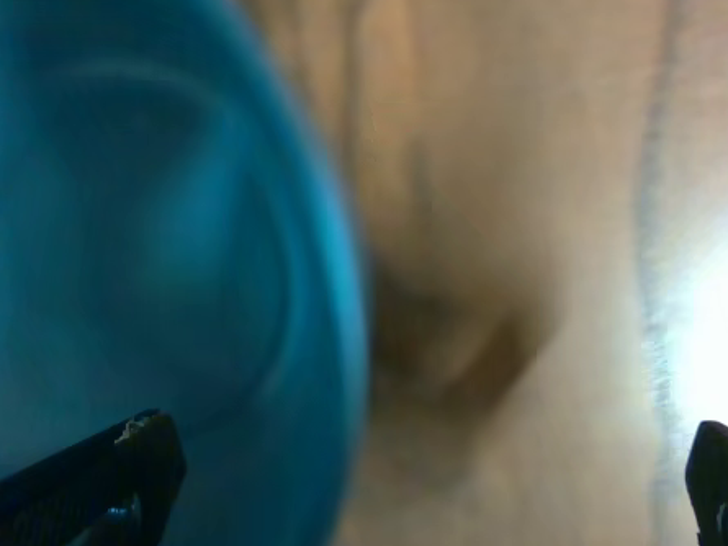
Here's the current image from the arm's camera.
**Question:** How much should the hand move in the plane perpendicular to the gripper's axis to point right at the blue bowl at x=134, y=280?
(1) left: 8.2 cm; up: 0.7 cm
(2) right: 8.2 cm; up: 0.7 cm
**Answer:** 1

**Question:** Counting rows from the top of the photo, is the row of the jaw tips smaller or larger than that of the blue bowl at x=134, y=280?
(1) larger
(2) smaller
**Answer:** 1

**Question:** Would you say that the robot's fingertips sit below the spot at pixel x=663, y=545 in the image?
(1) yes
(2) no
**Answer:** 2

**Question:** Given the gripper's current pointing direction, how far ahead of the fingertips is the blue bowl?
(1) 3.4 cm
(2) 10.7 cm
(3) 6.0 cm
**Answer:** 3

